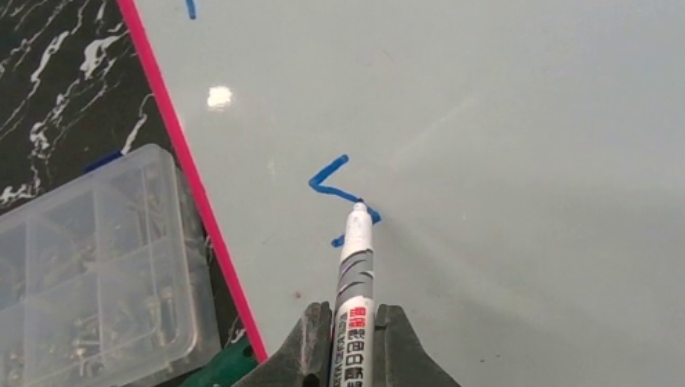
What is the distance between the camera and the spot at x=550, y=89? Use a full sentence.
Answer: In camera coordinates, the spot at x=550, y=89 has a depth of 17.1 cm.
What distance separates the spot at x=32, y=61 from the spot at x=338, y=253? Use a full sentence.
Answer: As the crow flies, the spot at x=32, y=61 to the spot at x=338, y=253 is 42.5 cm.
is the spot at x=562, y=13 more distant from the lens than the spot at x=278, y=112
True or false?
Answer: false
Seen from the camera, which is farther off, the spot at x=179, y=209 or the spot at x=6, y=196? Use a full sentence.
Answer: Depth comparison of the spot at x=179, y=209 and the spot at x=6, y=196: the farther is the spot at x=6, y=196.
